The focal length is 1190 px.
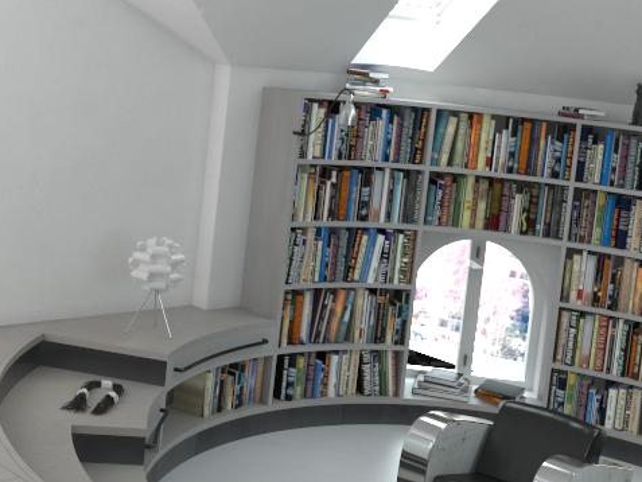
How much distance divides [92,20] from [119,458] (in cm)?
234

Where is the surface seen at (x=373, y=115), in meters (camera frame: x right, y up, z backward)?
(0.33, 0.79, -7.48)

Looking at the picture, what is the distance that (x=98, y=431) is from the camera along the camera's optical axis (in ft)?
18.2

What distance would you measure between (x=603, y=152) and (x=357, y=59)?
163cm

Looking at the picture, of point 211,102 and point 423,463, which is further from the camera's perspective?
point 211,102

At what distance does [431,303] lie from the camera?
2415 cm

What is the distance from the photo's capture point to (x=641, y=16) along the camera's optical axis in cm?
677

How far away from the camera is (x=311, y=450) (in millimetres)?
7117

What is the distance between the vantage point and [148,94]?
6.74m

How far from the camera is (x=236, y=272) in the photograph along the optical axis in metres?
7.34

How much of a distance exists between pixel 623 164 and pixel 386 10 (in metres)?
1.81

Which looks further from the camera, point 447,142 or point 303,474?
point 447,142

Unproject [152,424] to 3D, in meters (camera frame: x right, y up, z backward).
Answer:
(-0.84, -0.91, -6.06)

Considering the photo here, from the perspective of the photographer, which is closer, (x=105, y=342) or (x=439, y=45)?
(x=105, y=342)

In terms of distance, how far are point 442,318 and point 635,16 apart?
58.3 ft

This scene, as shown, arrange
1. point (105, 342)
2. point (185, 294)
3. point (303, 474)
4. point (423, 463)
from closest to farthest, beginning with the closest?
point (423, 463) → point (105, 342) → point (303, 474) → point (185, 294)

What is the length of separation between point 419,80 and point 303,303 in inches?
64.4

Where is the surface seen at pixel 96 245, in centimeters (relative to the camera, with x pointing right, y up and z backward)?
(-126, -3, -670)

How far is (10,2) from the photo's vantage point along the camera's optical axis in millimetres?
5980

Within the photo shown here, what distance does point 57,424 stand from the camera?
5.50 metres

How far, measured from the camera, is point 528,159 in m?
7.62

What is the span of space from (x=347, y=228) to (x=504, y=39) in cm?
151

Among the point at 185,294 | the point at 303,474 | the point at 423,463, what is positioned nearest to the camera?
the point at 423,463
